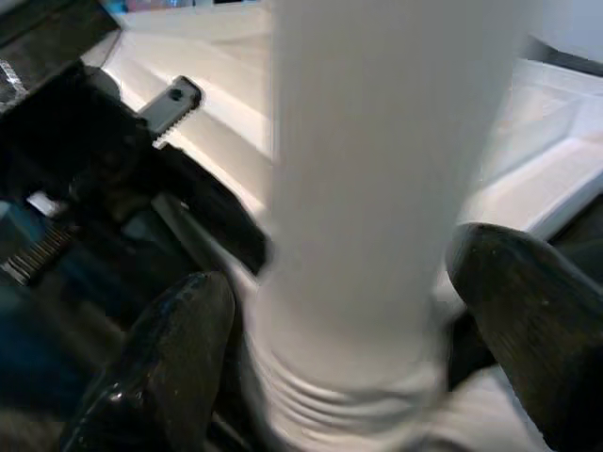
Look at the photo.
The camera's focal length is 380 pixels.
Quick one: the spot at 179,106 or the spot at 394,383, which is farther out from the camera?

the spot at 179,106

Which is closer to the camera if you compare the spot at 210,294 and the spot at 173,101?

the spot at 210,294

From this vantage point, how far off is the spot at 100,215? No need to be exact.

around 13 cm

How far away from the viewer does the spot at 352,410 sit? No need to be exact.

around 10 cm

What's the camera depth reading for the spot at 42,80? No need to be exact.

around 9 cm

